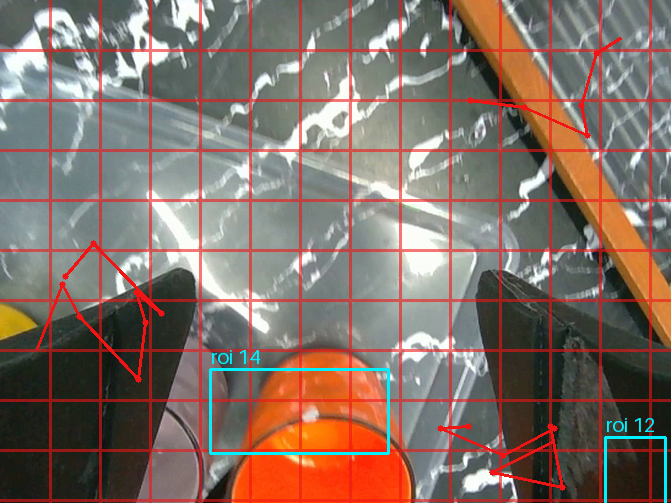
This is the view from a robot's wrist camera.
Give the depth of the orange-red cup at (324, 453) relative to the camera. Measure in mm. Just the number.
289

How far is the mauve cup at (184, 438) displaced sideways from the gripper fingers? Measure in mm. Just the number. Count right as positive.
-73

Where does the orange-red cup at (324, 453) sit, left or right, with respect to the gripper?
left

